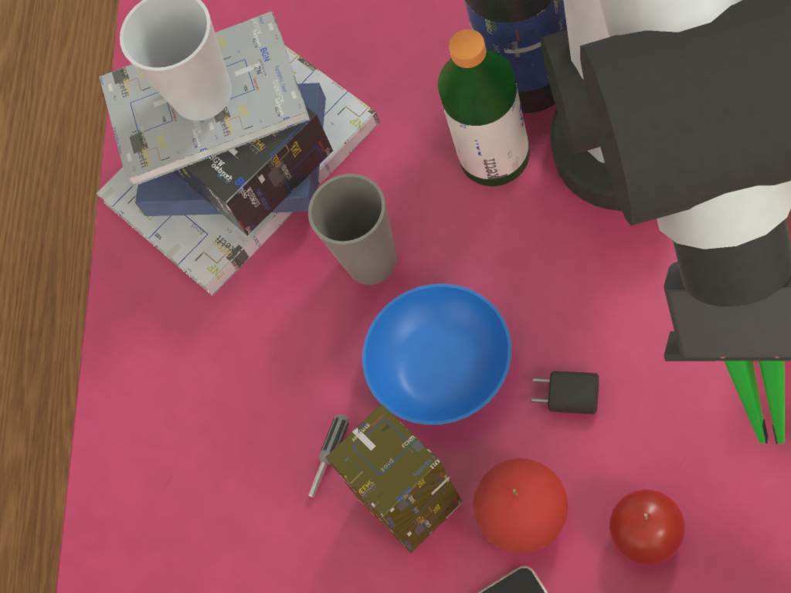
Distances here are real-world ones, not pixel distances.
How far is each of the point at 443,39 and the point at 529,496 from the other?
1.667 feet

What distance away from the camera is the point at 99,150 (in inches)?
89.72

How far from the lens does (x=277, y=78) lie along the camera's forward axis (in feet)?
4.272

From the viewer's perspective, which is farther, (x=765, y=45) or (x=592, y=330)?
(x=592, y=330)

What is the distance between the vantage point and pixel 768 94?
0.757 m

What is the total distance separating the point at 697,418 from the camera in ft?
4.079

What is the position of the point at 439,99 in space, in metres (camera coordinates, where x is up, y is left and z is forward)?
(0.194, -0.043, 1.420)

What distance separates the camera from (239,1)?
151.3 centimetres

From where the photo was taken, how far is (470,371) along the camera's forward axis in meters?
1.295

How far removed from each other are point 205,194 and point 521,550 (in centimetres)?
43.8

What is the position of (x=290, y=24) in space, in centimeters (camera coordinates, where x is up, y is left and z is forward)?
(28.2, 10.9, 149.0)

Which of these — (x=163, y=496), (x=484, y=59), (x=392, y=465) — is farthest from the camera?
(x=163, y=496)

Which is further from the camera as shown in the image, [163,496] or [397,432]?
[163,496]

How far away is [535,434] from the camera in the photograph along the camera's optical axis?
4.149ft

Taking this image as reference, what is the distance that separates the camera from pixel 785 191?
0.819 metres

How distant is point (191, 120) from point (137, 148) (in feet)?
0.183

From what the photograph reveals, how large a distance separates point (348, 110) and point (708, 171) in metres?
0.680
